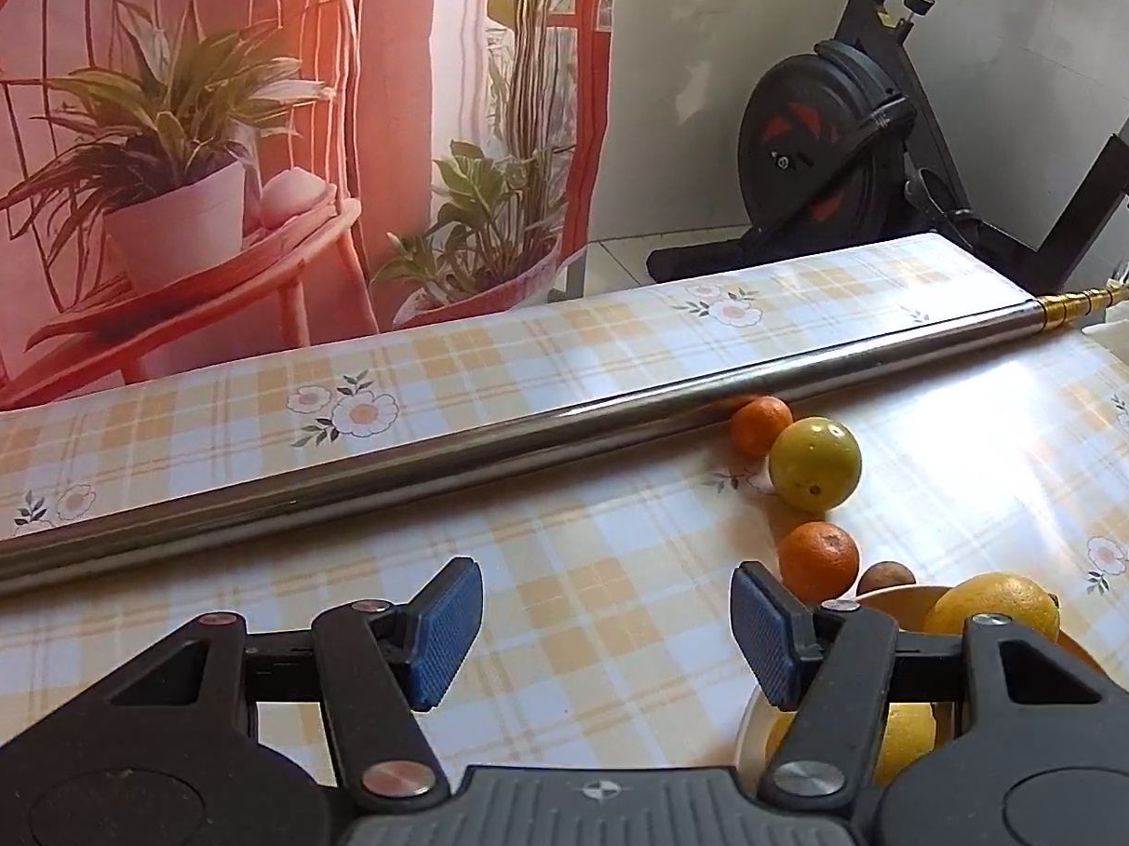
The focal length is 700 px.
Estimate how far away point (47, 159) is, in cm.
35.6
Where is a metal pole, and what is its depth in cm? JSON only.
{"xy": [453, 462], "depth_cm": 32.3}
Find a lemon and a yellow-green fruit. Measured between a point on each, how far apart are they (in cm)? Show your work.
Lemon: pixel (1012, 596), depth ≈ 23.7 cm
Yellow-green fruit: pixel (814, 466), depth ≈ 32.6 cm
Difference in the image plane ≈ 7.7 cm
Depth difference = 32.6 - 23.7 = 8.9 cm
Total distance = √(difference in the image plane² + depth difference²) = √(7.7² + 8.9²) = 11.8 cm
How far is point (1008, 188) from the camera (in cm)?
115.0
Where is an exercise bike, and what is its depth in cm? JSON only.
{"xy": [846, 159], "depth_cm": 115.4}
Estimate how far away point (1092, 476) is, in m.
0.380
